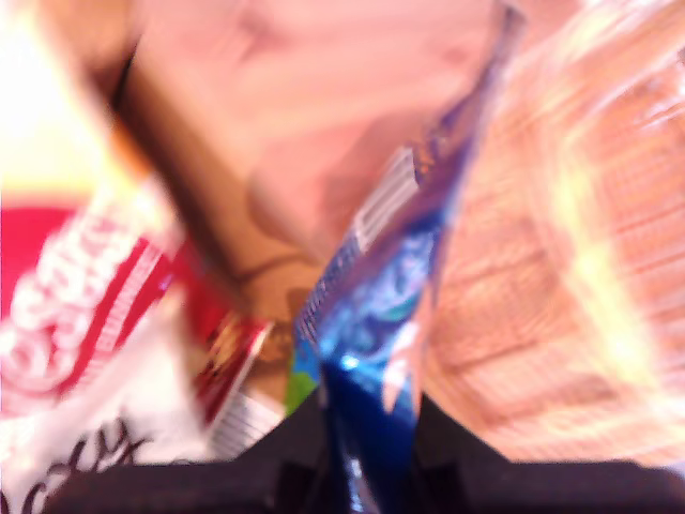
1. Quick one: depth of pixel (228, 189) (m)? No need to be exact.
0.23 m
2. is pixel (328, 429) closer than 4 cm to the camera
no
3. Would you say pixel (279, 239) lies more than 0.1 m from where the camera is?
yes
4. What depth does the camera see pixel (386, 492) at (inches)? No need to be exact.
3 in
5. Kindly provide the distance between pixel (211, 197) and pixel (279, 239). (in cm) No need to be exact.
4 cm
